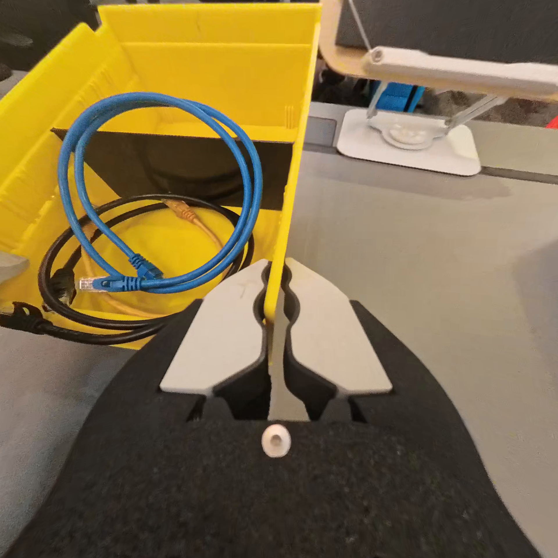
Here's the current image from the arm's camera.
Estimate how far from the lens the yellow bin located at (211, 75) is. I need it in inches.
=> Approx. 10.0 in.
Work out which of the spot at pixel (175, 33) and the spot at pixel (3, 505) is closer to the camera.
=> The spot at pixel (3, 505).
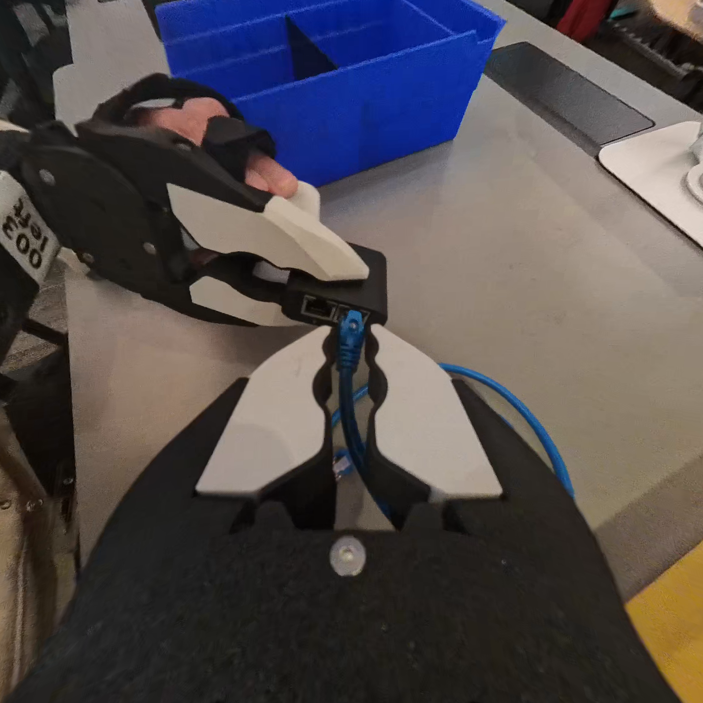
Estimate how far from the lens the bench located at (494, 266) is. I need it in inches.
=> Approx. 11.1 in.
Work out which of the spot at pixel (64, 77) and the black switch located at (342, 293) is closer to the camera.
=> The black switch located at (342, 293).
